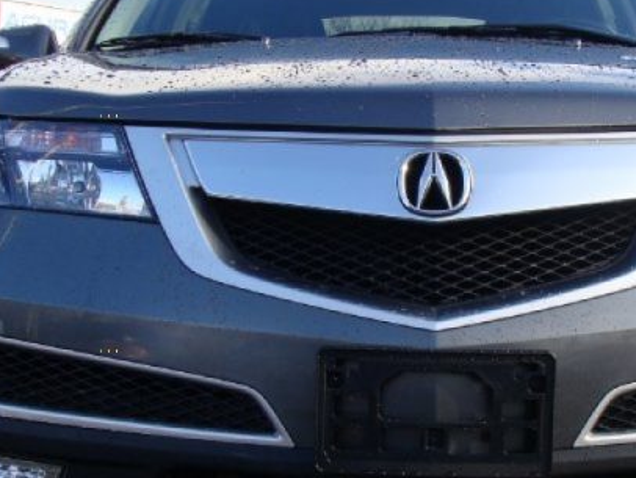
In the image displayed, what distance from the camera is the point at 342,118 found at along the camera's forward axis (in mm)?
2085

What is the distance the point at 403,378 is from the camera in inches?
76.2

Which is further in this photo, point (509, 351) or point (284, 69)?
point (284, 69)

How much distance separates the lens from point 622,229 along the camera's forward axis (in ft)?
6.77

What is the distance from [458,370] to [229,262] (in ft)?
1.36

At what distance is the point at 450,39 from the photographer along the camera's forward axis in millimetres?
2730

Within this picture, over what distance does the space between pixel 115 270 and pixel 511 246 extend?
0.65 metres

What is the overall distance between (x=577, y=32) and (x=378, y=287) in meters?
1.25

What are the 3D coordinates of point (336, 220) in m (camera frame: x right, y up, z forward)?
(0.03, 0.03, 2.05)

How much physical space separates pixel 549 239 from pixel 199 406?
0.63m

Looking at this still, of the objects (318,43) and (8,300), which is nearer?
(8,300)

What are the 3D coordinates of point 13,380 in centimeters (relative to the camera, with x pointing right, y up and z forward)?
(-50, -23, 213)

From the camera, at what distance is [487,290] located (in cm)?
201

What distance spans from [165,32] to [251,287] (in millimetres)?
1311

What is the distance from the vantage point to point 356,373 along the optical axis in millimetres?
1947

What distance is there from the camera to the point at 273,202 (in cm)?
207

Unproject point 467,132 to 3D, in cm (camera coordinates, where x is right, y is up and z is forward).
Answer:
(25, 18, 206)

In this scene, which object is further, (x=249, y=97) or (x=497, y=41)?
(x=497, y=41)

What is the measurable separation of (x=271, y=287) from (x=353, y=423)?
253mm

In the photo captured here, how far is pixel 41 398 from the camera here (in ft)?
6.93

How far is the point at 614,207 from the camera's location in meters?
2.07
